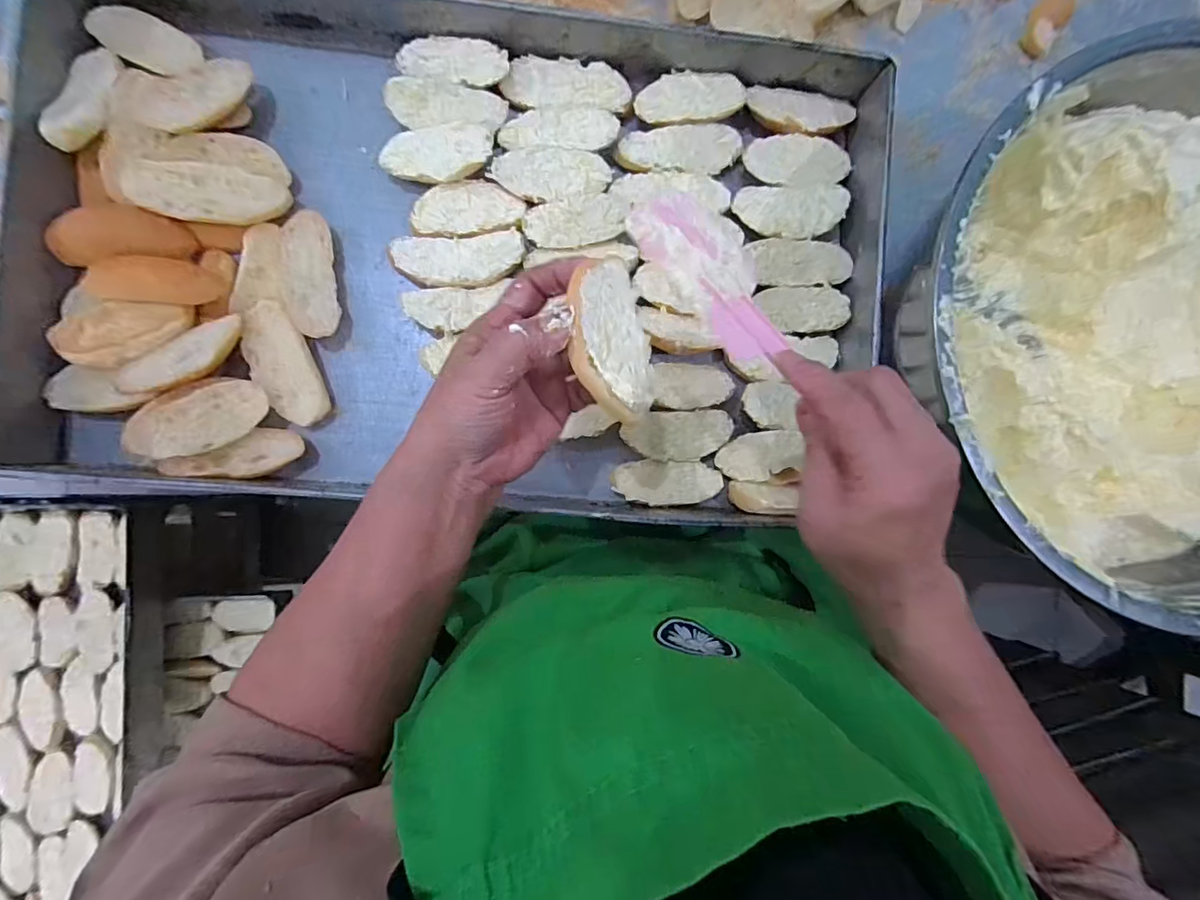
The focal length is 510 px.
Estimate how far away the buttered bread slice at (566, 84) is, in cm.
40.5
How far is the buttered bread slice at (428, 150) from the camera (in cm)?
39.0
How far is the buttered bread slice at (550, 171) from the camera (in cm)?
39.9
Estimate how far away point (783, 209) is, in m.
0.41
